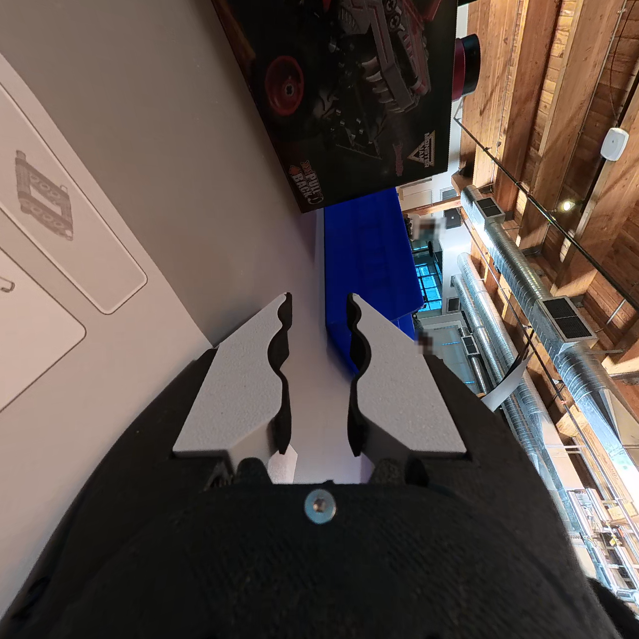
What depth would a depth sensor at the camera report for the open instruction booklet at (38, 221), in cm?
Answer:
around 5.9cm
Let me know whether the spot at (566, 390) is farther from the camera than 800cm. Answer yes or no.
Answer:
no
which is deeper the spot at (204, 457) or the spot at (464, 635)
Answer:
the spot at (204, 457)
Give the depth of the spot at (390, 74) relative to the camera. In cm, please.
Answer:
around 18.5cm
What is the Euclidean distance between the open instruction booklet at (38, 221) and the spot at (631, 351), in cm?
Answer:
around 429.3cm
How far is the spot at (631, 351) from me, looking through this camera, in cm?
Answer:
around 278.2cm
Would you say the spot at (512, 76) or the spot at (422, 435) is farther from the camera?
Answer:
the spot at (512, 76)
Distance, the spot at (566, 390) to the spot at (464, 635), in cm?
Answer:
around 529.2cm
